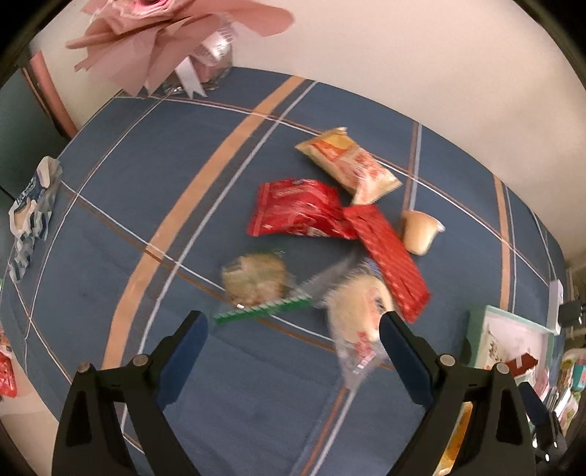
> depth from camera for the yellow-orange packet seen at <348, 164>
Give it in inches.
I'd estimate 8.5 inches.
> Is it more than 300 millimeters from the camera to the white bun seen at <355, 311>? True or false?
false
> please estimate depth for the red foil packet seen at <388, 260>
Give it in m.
Somewhere near 0.190 meters.
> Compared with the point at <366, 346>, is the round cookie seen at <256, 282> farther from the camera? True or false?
true
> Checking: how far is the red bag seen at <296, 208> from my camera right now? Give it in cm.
Roughly 18.6 centimeters.
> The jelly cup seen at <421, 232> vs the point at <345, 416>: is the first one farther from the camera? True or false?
true
